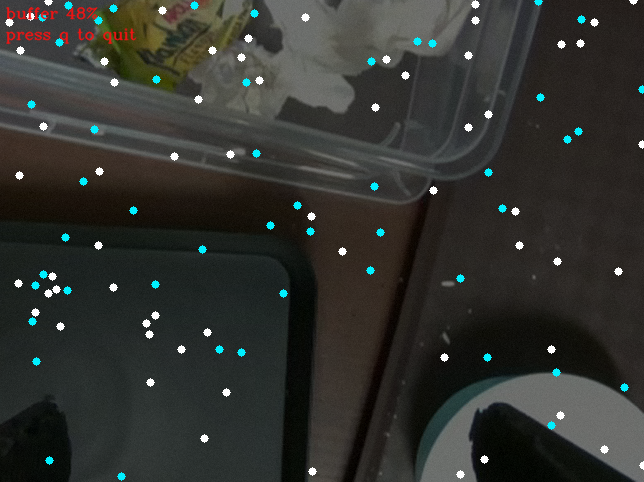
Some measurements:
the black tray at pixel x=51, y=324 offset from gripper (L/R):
11.5 cm left
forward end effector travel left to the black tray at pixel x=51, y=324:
16.4 cm
